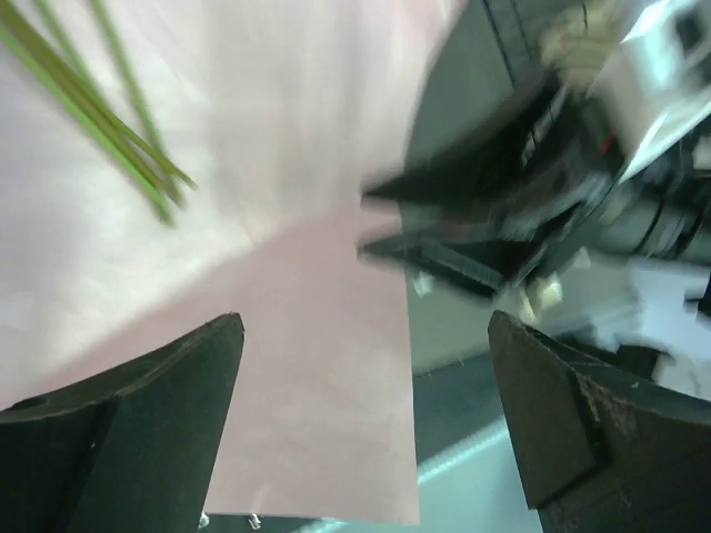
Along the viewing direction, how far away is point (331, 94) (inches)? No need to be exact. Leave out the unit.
12

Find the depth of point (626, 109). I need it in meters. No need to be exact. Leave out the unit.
0.18

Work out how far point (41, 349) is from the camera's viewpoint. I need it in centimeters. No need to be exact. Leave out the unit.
23

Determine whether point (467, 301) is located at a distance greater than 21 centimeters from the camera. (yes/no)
Yes

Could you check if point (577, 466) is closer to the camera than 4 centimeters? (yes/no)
No

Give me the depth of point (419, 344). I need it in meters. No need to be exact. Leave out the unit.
0.43

